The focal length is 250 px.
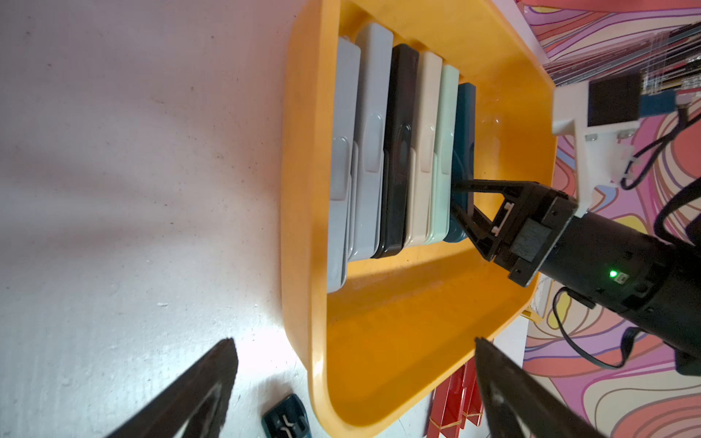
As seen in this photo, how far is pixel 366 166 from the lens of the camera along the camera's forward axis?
156 mm

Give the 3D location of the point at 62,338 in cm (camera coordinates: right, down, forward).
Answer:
(-12.3, 5.0, 10.4)

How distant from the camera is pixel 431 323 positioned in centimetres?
22.8

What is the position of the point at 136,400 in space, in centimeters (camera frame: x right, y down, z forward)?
(-10.8, 8.7, 12.2)

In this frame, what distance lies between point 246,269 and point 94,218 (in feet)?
0.233

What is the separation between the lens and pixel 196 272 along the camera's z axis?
0.133 metres

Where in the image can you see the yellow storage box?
(303,227)

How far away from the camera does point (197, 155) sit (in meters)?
0.127

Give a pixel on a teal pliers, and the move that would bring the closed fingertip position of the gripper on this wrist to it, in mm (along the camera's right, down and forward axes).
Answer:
(466, 125), offset (110, -130, 138)

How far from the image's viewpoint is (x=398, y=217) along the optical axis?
18.1 cm

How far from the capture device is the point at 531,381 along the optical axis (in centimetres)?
7.0

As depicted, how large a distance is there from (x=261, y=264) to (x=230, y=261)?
0.062ft

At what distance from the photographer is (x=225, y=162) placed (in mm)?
136

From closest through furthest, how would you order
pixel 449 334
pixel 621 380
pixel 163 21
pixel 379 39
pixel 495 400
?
pixel 495 400 → pixel 163 21 → pixel 379 39 → pixel 449 334 → pixel 621 380

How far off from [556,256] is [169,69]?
27.5cm

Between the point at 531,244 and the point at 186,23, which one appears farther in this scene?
the point at 531,244

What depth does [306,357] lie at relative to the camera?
0.107 meters

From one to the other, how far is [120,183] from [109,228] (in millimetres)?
20

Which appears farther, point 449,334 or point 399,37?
point 449,334
